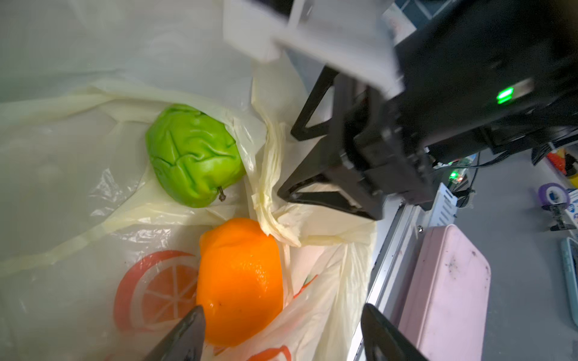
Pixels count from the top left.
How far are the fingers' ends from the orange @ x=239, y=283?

~3.6 cm

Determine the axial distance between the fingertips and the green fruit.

~7.8 cm

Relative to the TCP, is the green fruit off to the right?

No

